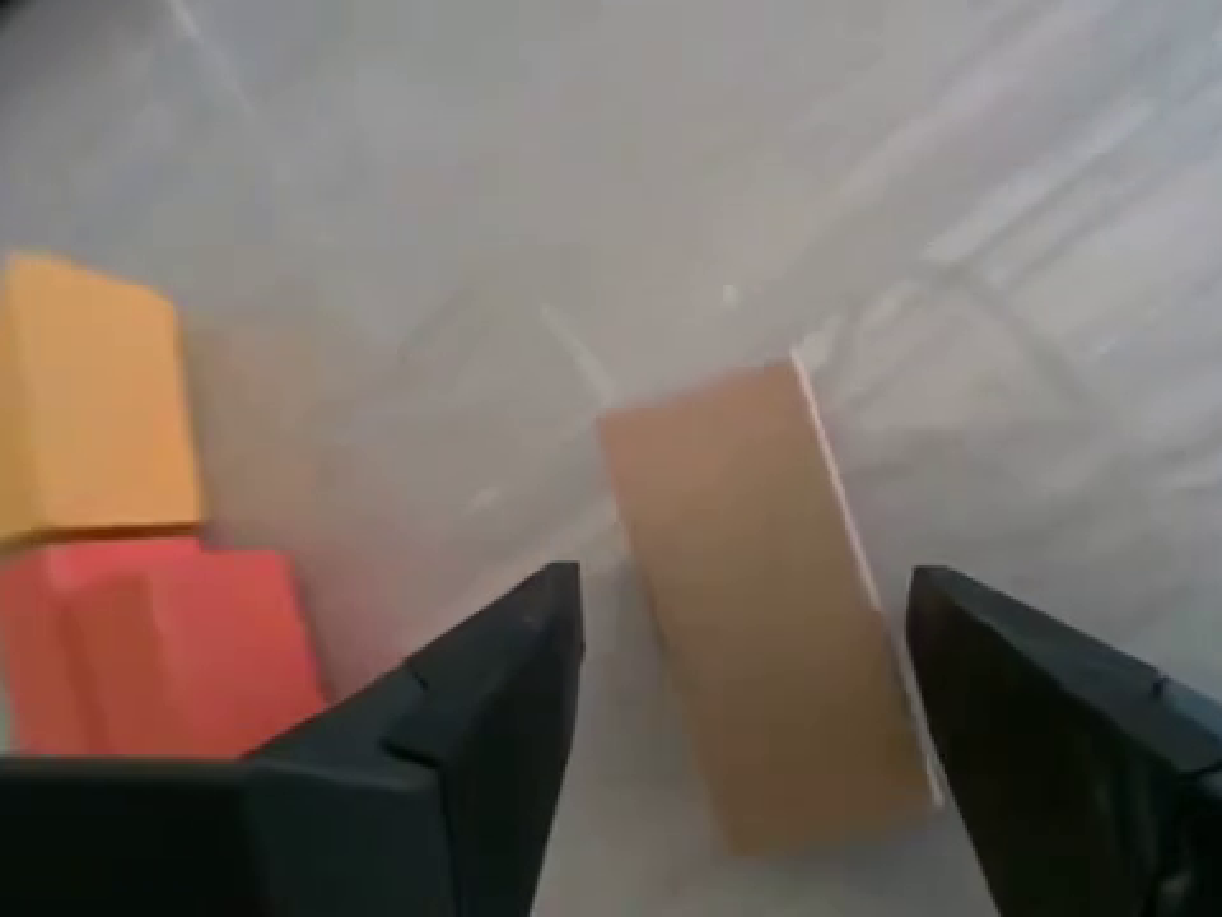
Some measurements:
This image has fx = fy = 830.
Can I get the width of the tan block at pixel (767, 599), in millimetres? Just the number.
29

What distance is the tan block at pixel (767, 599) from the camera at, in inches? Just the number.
4

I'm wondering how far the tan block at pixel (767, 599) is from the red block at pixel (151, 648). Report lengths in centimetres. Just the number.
8

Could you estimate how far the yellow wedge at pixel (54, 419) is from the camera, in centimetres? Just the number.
12

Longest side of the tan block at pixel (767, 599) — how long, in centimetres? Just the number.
6

